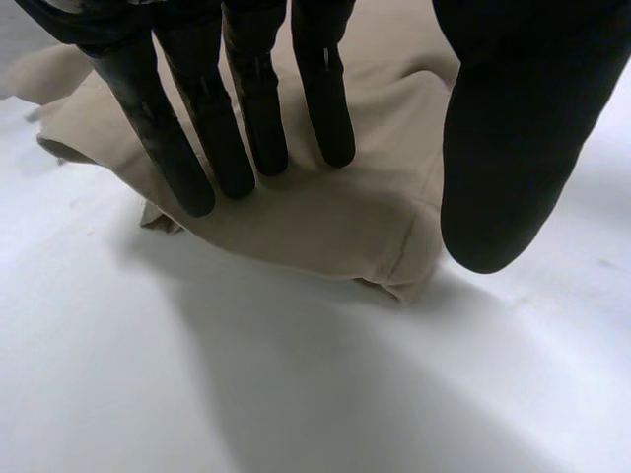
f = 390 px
the surface at [219, 419] distance from viewpoint (centimeters): 13
estimated 3D distance, the surface at [105, 402] to the surface at [55, 241] (centimeters): 11
nearest to cam (the surface at [105, 402]|the surface at [160, 287]): surface at [105, 402]
the surface at [365, 384] camera depth (centimeters): 14
the surface at [20, 29] depth value (centimeters): 58
depth at the surface at [55, 241] (centimeters): 21
the surface at [105, 317] distance from viewpoint (centimeters): 17
